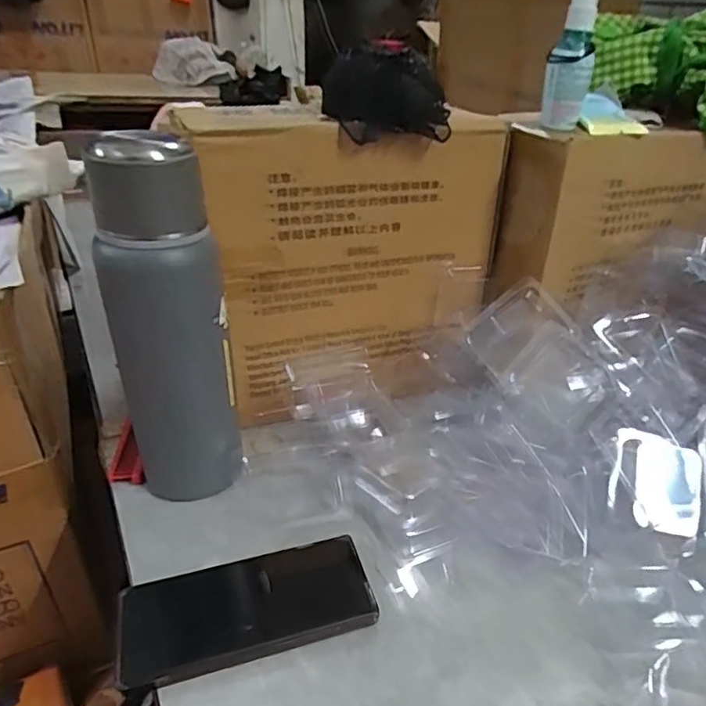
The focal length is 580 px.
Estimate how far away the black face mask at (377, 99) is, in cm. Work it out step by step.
Edge pixels: (321, 109), (450, 109)
Real size ≈ 10.3 cm
Size in the image = 450 - 321 = 129 px
Distance = focal length × real size / size in the image = 580 × 10.3 / 129 = 46.3 cm
